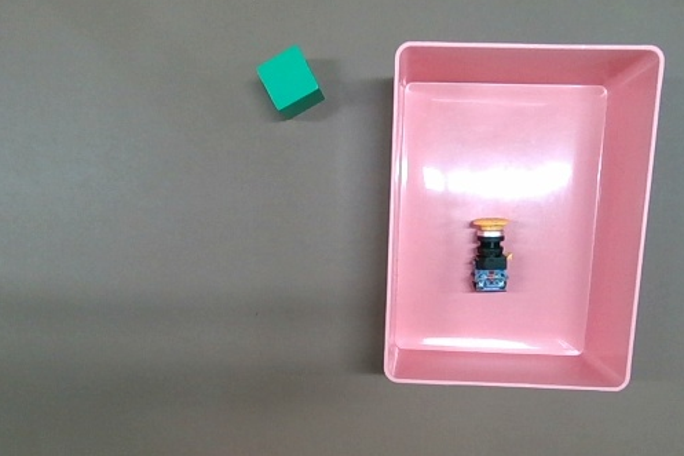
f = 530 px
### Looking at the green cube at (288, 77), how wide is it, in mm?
50 millimetres

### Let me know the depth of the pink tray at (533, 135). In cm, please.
58.0 centimetres

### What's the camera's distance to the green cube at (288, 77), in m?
0.536 metres

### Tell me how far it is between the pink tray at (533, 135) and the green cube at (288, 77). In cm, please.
26.9 centimetres

